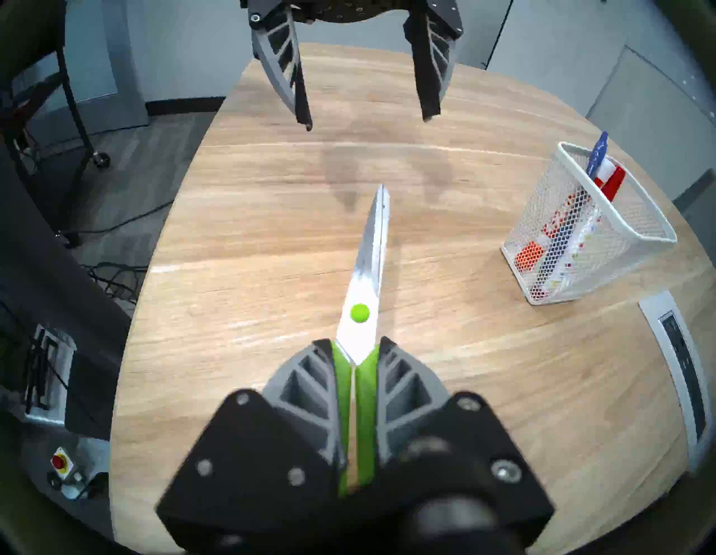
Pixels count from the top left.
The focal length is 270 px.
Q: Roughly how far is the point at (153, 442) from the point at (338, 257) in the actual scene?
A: I'd say 6.9 inches.
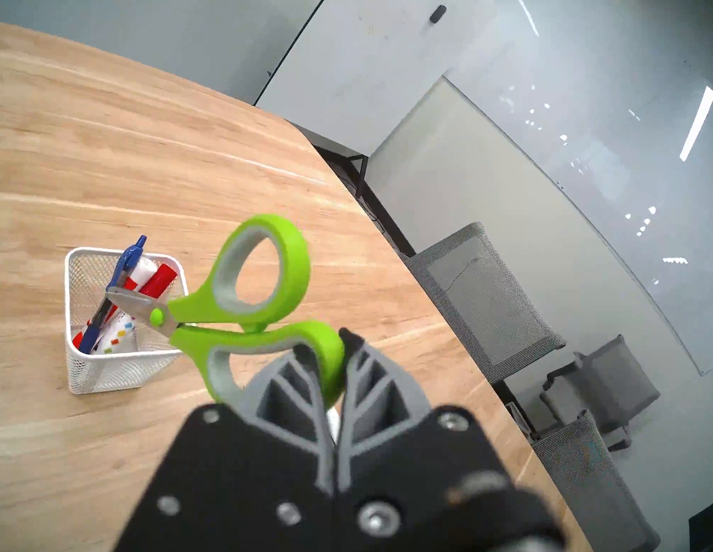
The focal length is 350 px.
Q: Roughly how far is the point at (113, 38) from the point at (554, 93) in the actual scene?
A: I'd say 106.1 inches.
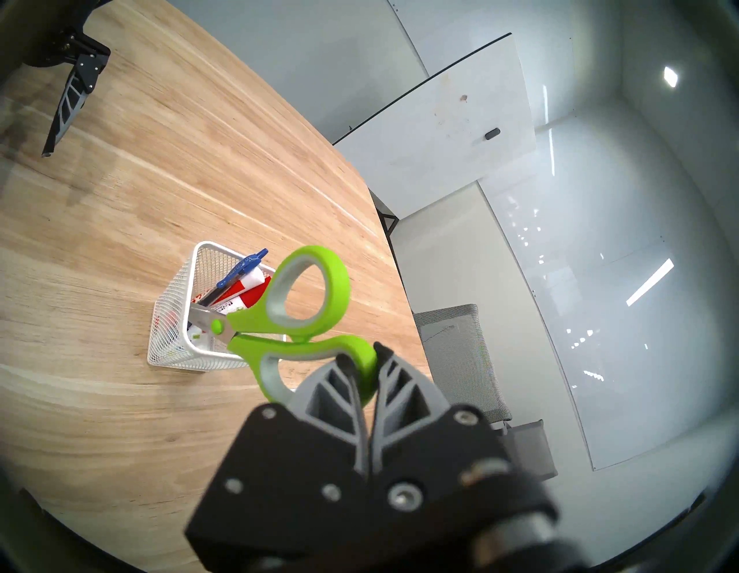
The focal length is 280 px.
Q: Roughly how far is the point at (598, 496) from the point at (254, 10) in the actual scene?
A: I'd say 155.3 inches.
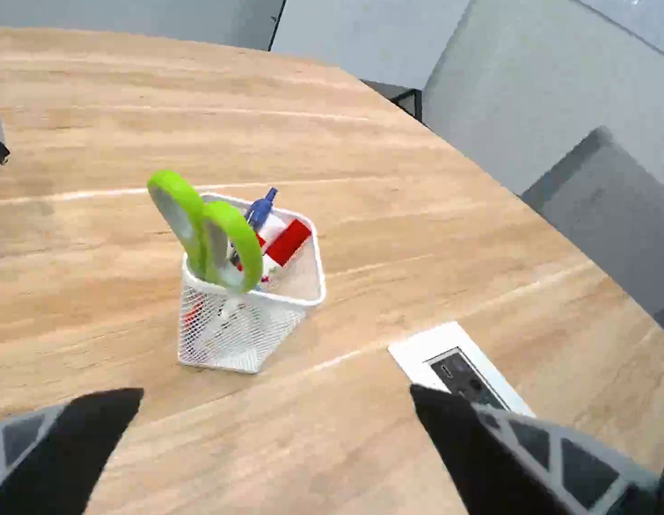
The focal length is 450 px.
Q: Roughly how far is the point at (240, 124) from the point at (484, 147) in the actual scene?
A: I'd say 94.7 inches.
